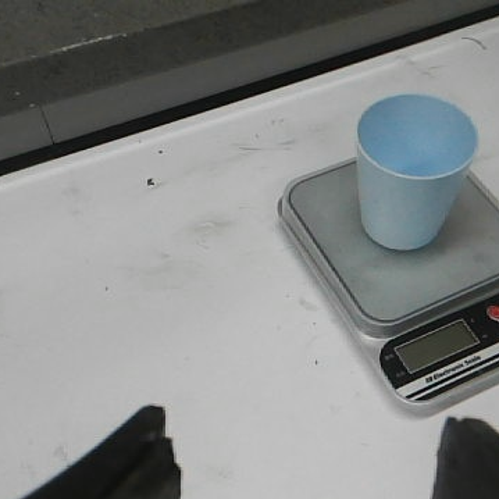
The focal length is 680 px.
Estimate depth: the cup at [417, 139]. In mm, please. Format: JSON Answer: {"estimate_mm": 457}
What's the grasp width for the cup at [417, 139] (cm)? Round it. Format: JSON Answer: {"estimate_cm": 7}
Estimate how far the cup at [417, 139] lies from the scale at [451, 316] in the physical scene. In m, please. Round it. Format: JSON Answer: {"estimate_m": 0.12}
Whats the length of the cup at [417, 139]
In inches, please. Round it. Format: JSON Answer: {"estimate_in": 4}
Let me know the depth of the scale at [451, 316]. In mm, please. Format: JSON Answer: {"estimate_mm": 456}
